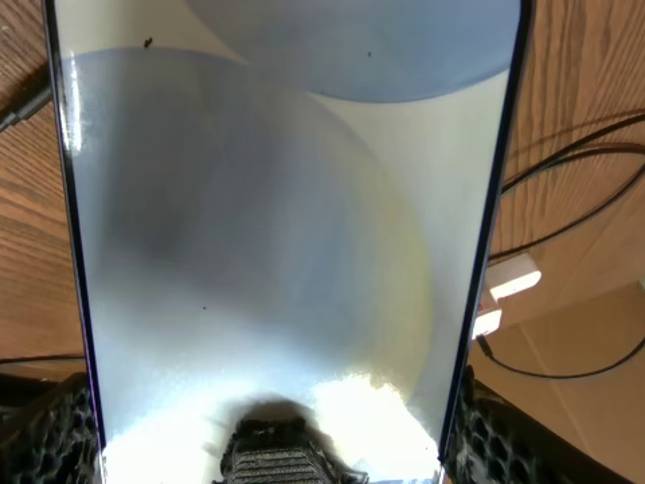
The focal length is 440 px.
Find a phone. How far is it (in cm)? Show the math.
Position in the image: (285, 127)
Opposite edges: (71, 241), (488, 241)
Span in pixels = 488 - 71 = 417 px
Physical span ≈ 7.4 cm
Depth = focal length × physical span / span in pixels = 440 × 7.4 / 417 = 7.8 cm
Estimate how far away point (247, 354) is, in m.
0.085
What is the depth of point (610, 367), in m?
0.733
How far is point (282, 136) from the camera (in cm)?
7.2
